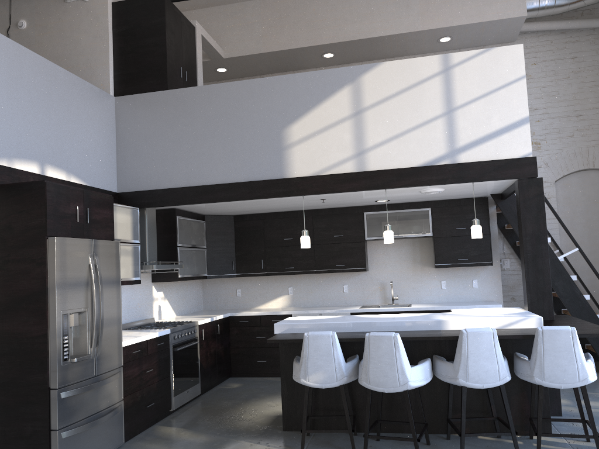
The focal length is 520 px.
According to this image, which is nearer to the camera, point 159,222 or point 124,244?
point 124,244

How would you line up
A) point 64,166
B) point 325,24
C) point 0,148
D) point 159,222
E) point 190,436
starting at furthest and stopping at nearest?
1. point 325,24
2. point 159,222
3. point 64,166
4. point 190,436
5. point 0,148

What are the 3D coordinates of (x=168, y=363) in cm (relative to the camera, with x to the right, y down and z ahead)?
(-136, 135, 536)

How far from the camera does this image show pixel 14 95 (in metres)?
4.37

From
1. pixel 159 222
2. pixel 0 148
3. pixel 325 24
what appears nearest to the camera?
pixel 0 148

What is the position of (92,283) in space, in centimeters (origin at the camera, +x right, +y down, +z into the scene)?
(-163, 40, 409)

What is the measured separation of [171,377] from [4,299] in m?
2.07

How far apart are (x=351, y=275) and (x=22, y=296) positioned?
183 inches

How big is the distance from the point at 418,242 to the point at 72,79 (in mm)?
4805

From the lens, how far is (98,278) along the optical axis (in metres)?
4.17

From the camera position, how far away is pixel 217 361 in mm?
6679

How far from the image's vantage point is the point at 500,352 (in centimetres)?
385

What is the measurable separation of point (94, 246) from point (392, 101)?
313 centimetres

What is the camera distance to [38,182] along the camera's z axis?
3.81 m

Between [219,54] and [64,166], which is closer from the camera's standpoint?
[64,166]

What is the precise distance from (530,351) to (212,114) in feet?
12.7

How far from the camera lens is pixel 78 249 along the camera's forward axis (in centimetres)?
399

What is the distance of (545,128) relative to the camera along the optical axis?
7.43 metres

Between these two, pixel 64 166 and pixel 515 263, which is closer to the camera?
pixel 64 166

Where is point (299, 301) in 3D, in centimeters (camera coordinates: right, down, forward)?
(0, 103, 766)

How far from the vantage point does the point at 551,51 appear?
748cm

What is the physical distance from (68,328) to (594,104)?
23.8 ft

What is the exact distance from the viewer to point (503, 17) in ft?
22.5
